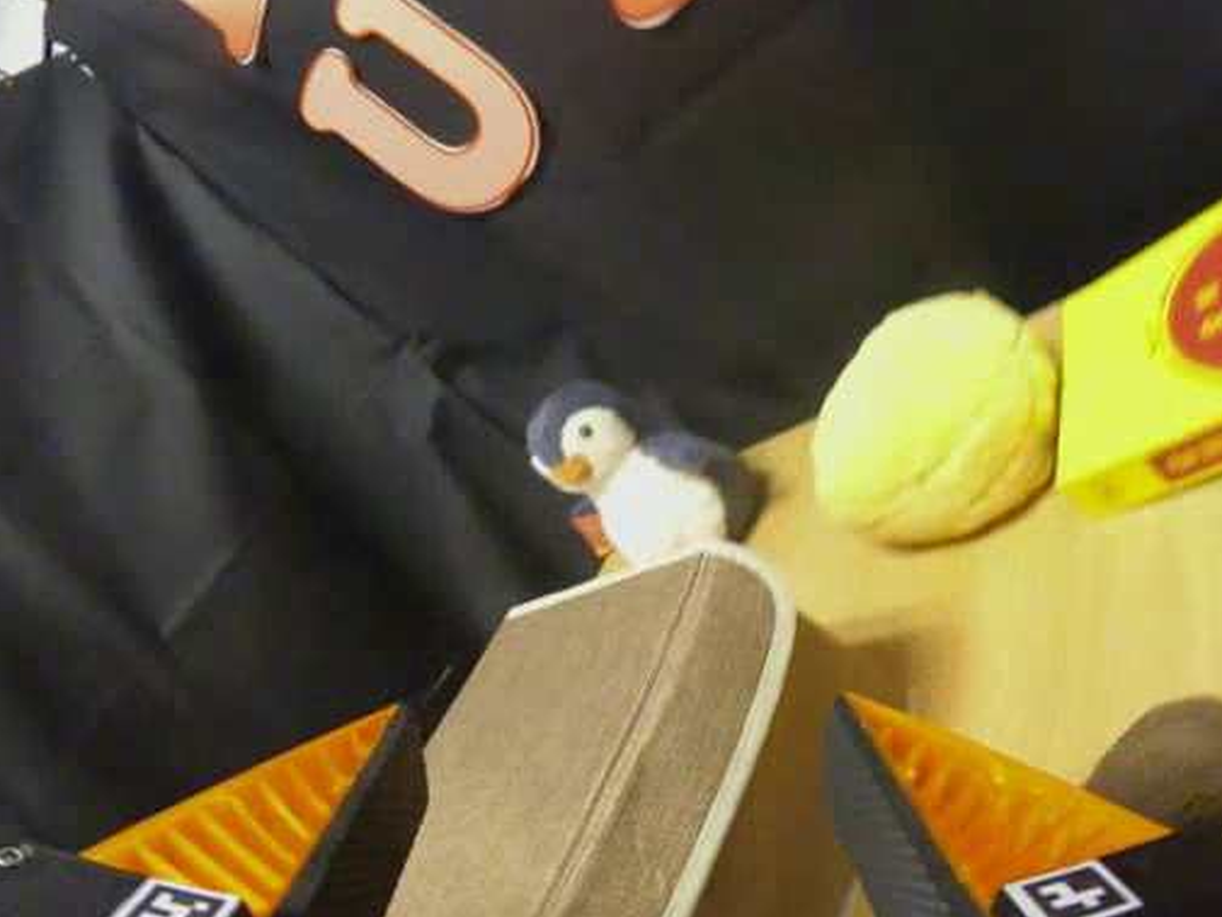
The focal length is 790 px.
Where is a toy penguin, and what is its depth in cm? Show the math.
Position in the image: (670, 488)
Endpoints: (530, 433), (736, 536)
Apparent size = √((736 − 530)² + (536 − 433)²) = 230 px
True size ≈ 19.3 cm
Distance from the camera = focal length × true size / apparent size = 790 × 19.3 / 230 = 66.3 cm
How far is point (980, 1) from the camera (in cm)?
45.9
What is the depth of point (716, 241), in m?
0.749
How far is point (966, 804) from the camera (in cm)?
9.8
